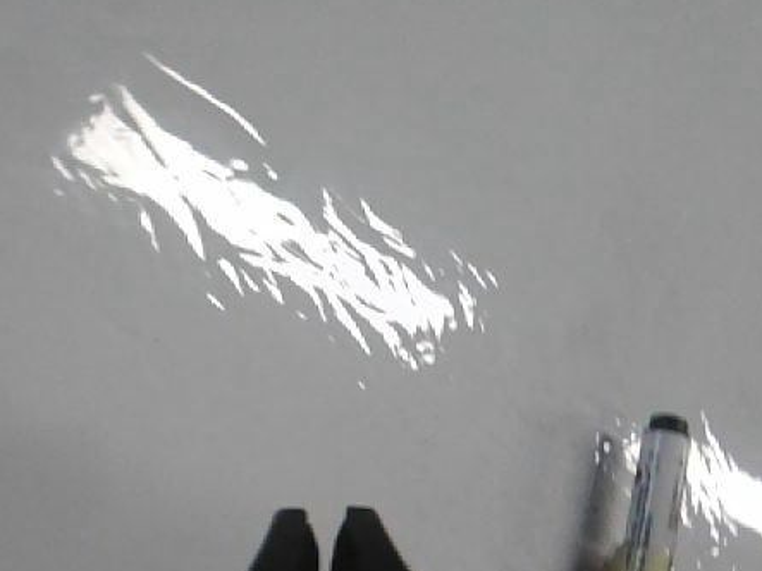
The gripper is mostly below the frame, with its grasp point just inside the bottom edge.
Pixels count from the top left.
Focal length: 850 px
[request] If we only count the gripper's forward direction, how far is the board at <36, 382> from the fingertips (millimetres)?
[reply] approx. 89 mm
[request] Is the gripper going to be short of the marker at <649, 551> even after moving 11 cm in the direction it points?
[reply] yes
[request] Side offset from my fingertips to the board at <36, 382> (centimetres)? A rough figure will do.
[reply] 7 cm left
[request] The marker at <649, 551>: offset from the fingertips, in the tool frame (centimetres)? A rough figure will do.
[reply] 11 cm right, 10 cm down and 14 cm forward
